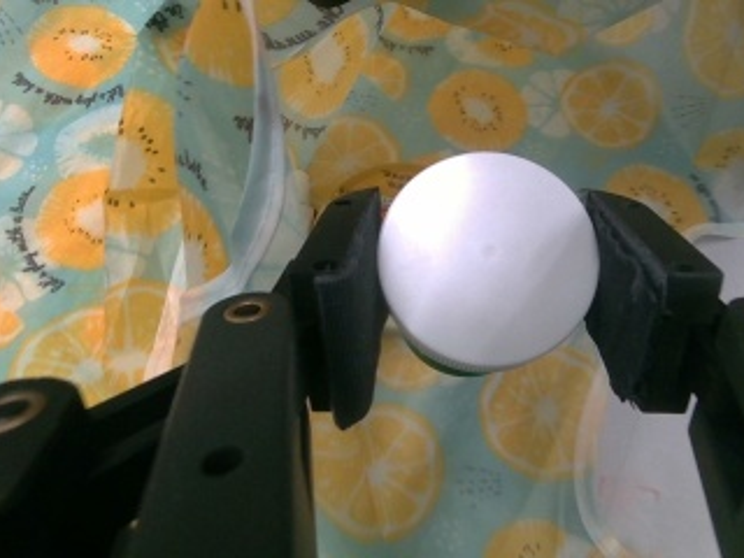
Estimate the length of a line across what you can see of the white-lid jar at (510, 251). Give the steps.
Actual size ≈ 3.8 cm
Opposite edges: (384, 294), (591, 225)
Size in pixels = √((591 - 384)² + (294 - 225)²) = 218 px
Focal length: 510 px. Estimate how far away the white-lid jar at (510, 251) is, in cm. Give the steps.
Depth = focal length × actual size / size in pixels = 510 × 3.8 / 218 = 8.9 cm
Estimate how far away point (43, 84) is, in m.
0.23
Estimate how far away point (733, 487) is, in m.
0.06
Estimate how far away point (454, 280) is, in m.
0.08
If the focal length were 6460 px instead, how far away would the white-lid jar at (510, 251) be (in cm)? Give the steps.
Depth = focal length × actual size / size in pixels = 6460 × 3.8 / 218 = 112.6 cm
